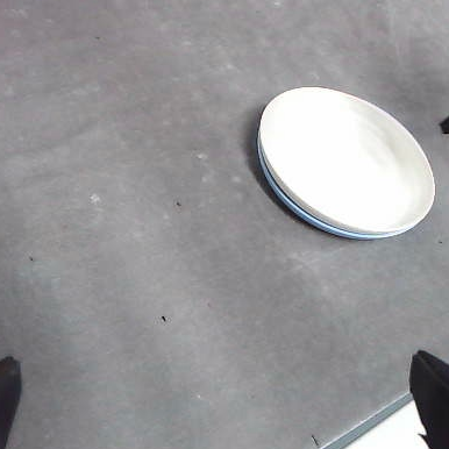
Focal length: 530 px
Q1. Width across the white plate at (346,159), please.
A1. Best guess: 199 mm.

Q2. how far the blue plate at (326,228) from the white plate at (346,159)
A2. Roughly 108 mm.

